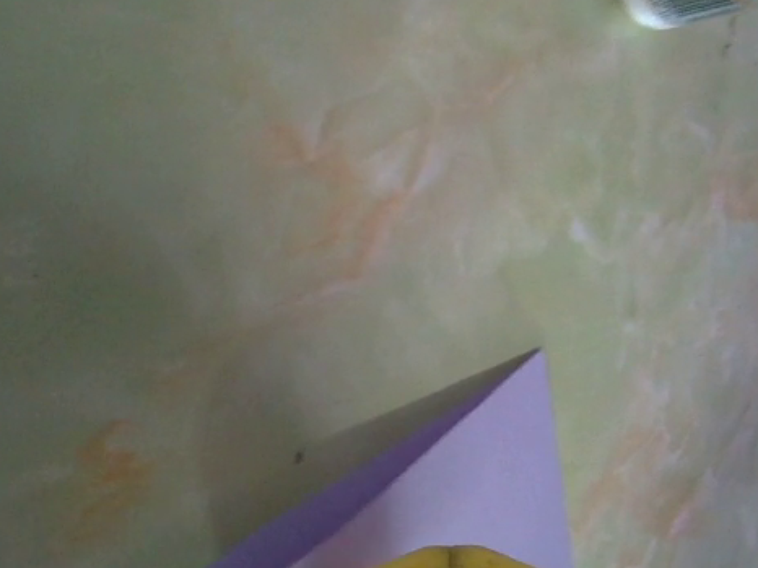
fingertip distance (the paper at (474, 477)):
3cm
